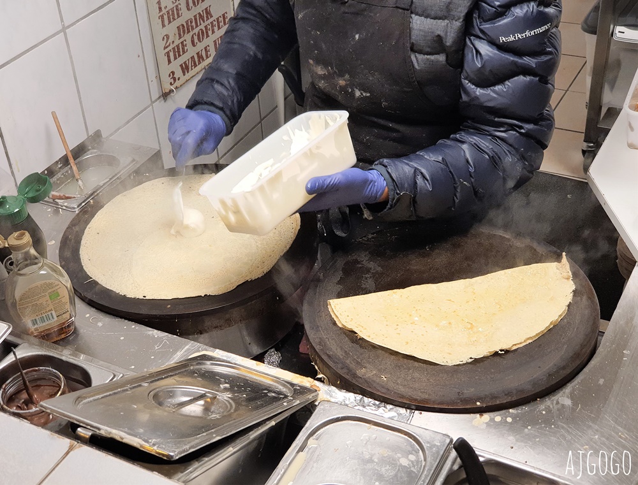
The pale crepe on griddle located at x=462, y=313 from the spot at pixel x=127, y=226, distance? Tell me briefly. That's roughly 1.9 feet.
camera to the blue nitrile glove located at x=344, y=189 distance pls
Tell me briefly. 4.5 feet, roughly.
is the stainless steel lid located at x=180, y=405 nearer to camera compared to the pale crepe on griddle located at x=462, y=313
True or false? true
What's the depth of the round black crepe griddle located at x=431, y=378 in this frame? Tell me briefly. 4.1 feet from the camera.
I'd like the distance from the camera to the glass syrup bottle located at x=38, y=293. Tell me briefly. It's 4.2 feet away.
Estimate, in the real 3D scene, the distance from the white plastic batter container located at x=280, y=172 to the glass syrup bottle located at x=38, y=293. Tell me briefly. I'd say 1.2 feet.
If I'm looking through this camera, how far away is the white plastic batter container located at x=280, y=172? Tell me briefly. Around 4.2 feet.
